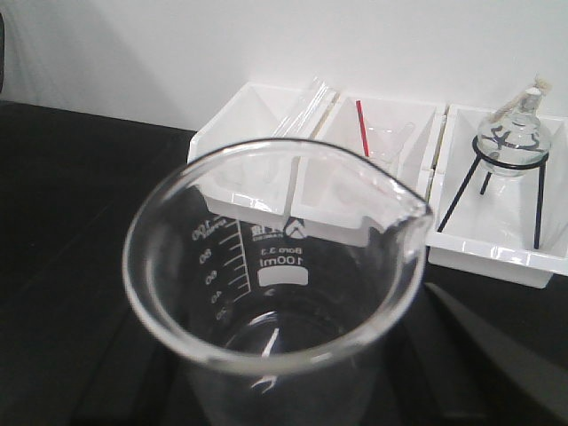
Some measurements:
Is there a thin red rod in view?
Yes, a thin red rod is in view.
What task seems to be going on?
Handling a glass beaker
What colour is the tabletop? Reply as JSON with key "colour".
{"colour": "black"}
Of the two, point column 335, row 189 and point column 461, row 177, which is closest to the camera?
Point column 335, row 189
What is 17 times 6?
102
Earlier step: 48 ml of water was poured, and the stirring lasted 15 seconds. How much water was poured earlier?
48 ml
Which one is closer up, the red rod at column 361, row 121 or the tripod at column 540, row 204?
The tripod
